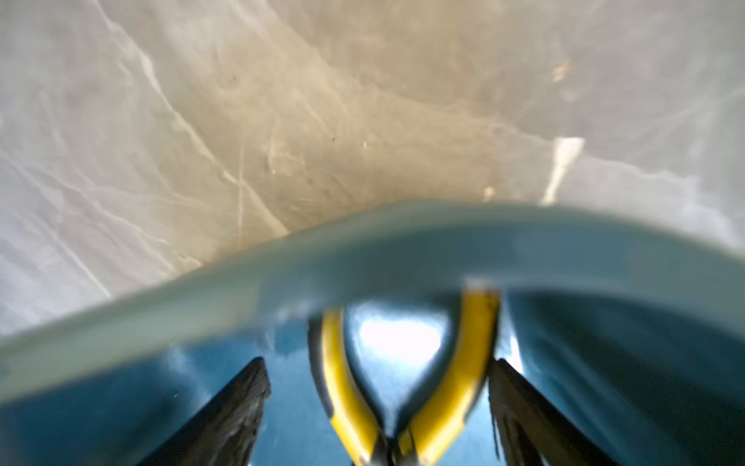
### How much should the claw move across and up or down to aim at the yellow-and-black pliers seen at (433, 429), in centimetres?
1.9 right; 0.8 down

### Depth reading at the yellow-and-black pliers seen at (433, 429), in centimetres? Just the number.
8.6

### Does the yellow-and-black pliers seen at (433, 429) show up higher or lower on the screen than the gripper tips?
lower

